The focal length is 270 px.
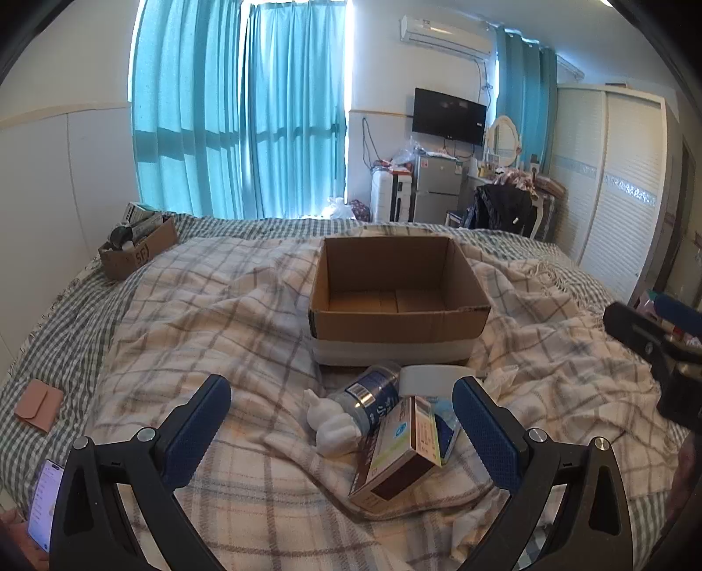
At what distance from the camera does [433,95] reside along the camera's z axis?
68.25 inches

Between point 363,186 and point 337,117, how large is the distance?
27.94 inches

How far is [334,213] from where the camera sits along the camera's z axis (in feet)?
6.080

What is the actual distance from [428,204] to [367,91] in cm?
114.7

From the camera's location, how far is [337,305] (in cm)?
45.8

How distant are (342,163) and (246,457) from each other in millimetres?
2506

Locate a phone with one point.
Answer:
[44, 501]

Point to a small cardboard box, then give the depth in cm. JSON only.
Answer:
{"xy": [138, 246], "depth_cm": 51.5}

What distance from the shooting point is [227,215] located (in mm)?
1813

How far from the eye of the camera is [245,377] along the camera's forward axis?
0.265 metres

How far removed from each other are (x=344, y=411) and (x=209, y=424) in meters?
0.195

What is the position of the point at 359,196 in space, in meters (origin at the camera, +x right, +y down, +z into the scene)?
(0.170, -0.959, 2.355)

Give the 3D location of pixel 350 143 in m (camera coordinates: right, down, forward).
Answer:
(0.089, -1.381, 2.092)

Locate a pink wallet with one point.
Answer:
(37, 406)

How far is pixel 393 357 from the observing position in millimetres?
325

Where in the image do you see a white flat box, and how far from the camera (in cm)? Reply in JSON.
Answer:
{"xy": [432, 378], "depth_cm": 23.4}

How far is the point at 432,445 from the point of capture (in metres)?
0.176

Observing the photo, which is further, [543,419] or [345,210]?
[345,210]

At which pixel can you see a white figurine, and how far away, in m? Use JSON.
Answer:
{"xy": [331, 424], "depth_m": 0.237}

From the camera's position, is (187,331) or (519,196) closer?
(187,331)

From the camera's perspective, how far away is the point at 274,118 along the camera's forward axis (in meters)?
1.966

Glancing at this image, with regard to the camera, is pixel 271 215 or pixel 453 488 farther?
pixel 271 215

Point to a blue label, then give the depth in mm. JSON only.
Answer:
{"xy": [373, 395], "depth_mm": 268}
